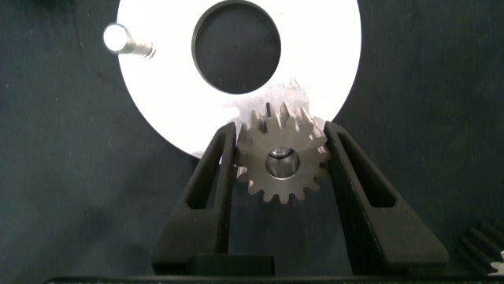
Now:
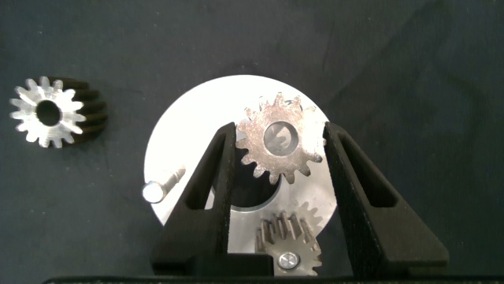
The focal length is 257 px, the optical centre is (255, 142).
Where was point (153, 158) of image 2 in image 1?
[126, 18]
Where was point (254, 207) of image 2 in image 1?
[247, 92]
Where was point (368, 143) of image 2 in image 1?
[395, 12]
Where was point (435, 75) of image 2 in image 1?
out of view
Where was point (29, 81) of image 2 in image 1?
out of view
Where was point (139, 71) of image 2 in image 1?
out of view
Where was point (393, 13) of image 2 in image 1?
out of view
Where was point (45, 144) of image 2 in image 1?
out of view
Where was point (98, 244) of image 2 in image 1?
[68, 129]
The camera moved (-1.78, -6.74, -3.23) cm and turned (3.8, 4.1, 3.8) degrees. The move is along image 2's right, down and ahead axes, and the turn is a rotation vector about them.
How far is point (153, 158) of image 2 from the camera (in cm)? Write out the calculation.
In image 1: (126, 18)
Lens distortion: small
Without the rotation = (126, 18) rotated by (-3.8, -4.1, -3.8) degrees = (99, 43)
Shift in y = 43 - 158 = -115 px
Pixels from centre = 43 - 142 = -99 px
Depth = (focal length · move down - pixels from centre · move ahead) / shift = (257 · (-6.74) - (-99) · (-3.23)) / (-115) = (-1732.18 - 319.77) / (-115) = -2051.95 / (-115) = 17.8 cm
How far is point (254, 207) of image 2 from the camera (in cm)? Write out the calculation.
In image 1: (247, 92)
Lens distortion: small
Without the rotation = (247, 92) rotated by (-3.8, -4.1, -3.8) degrees = (226, 111)
Shift in y = 111 - 207 = -96 px
Pixels from centre = 111 - 142 = -31 px
Depth = (focal length · move down - pixels from centre · move ahead) / shift = (257 · (-6.74) - (-31) · (-3.23)) / (-96) = (-1732.18 - 100.13) / (-96) = -1832.31 / (-96) = 19.1 cm
